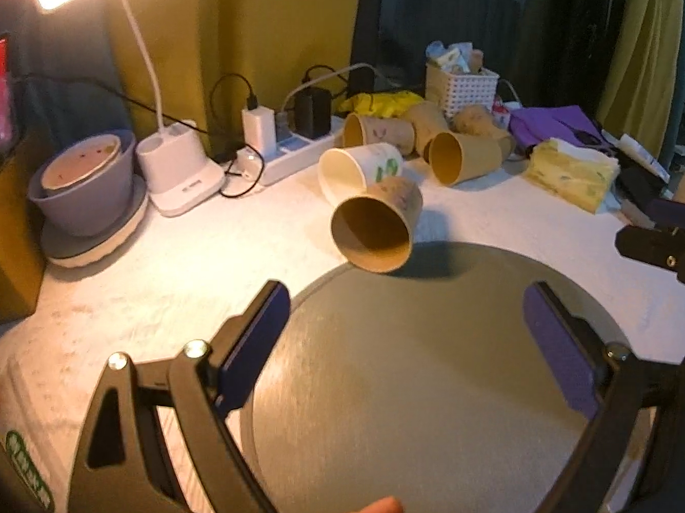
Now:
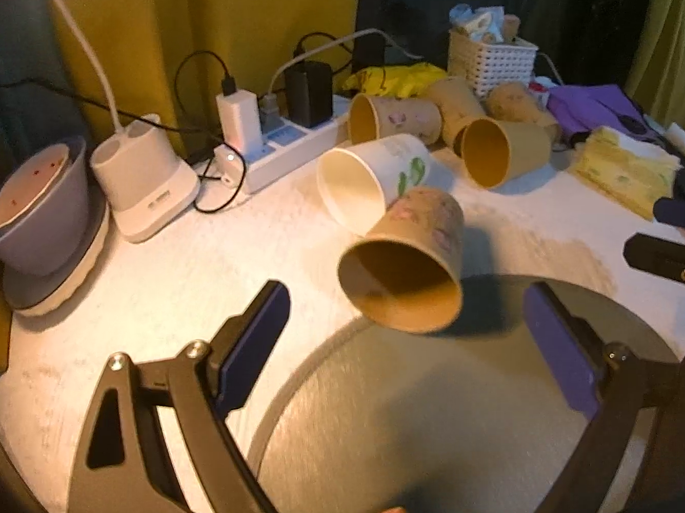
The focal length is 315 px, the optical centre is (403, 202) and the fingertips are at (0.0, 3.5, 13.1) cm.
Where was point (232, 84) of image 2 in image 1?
[254, 101]
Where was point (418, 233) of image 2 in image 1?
[385, 196]
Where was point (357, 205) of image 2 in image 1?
[346, 192]
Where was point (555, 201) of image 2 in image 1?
[504, 196]
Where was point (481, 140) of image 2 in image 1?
[443, 149]
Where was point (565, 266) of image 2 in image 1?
[506, 240]
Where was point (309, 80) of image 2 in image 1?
[313, 102]
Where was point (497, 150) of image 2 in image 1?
[454, 156]
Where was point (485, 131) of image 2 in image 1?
[446, 141]
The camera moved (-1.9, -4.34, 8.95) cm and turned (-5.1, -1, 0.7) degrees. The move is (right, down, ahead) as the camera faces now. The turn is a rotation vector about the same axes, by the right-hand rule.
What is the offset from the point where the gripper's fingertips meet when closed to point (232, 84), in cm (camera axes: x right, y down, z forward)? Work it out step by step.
In image 1: (254, 101)
Lens distortion: too large to triangulate
Depth ≈ 25.7 cm
Right of the camera ≈ -16.6 cm
Down from the camera ≈ -11.4 cm
Offset = (right, down, depth) − fingertips = (-16.6, -11.4, 25.7) − (0.0, 3.5, 13.1) = (-16.6, -14.9, 12.6) cm
If I closed now, would that point be between the fingertips? no
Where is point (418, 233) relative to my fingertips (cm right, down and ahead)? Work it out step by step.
In image 1: (385, 196)
Lens distortion: small
Without the rotation = (385, 196) rotated by (5.1, 1, -0.7) degrees = (390, 168)
Shift in y = 168 − 233 = -65 px
Pixels from centre = 168 − 202 = -34 px
Depth = (focal length × move down − pixels from centre × move ahead) / shift = (315 × (-4.34) − (-34) × 8.95) / (-65) = (-1367.1 − (-304.3)) / (-65) = -1062.8 / (-65) = 16.4 cm
Right of the camera = (x − centre x) × depth / focal length = (418 − 403) × 16.4 / 315 = 0.8 cm
Down from the camera = (y − centre y) × depth / focal length = (233 − 202) × 16.4 / 315 = 1.6 cm
Offset = (right, down, depth) − fingertips = (0.8, 1.6, 16.4) − (0.0, 3.5, 13.1) = (0.8, -1.9, 3.3) cm
If I closed now, would that point be between the fingertips? no
